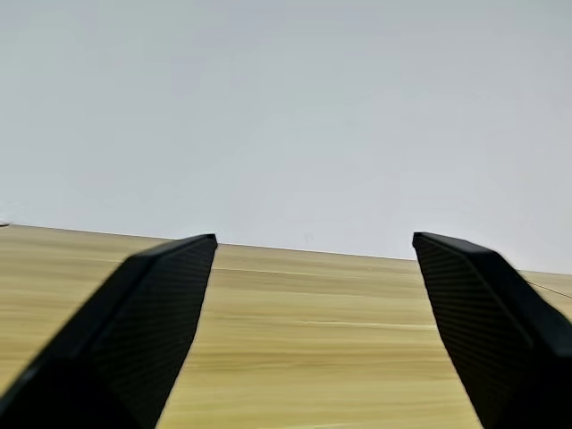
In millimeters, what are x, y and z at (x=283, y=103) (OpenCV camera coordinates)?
(-14, -281, 600)

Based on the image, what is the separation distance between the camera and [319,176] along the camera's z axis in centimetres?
65.8

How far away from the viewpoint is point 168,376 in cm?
7.2

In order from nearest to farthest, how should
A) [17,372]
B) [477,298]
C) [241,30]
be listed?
[477,298], [17,372], [241,30]

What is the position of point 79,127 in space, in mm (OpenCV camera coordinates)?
(-443, -216, 570)

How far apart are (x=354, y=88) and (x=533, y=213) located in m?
0.608

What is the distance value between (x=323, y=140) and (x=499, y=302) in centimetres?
62.4

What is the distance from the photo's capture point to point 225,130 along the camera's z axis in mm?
602

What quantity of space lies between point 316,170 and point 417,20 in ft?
1.254

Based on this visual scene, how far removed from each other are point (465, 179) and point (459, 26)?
348 mm

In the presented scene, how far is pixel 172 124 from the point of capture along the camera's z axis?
1.924 feet

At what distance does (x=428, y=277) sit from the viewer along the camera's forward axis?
9.2 centimetres

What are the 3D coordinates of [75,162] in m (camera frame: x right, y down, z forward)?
(-0.465, -0.147, 0.586)

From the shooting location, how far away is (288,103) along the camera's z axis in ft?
1.975

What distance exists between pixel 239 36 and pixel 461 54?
1.641ft

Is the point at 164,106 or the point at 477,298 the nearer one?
the point at 477,298

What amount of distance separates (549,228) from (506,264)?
0.975 m

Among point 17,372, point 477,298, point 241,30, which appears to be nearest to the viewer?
point 477,298

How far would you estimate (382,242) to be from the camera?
29.51 inches

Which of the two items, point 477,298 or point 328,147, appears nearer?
point 477,298

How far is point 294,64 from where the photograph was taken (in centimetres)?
58.1

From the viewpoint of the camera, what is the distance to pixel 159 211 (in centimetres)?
63.5
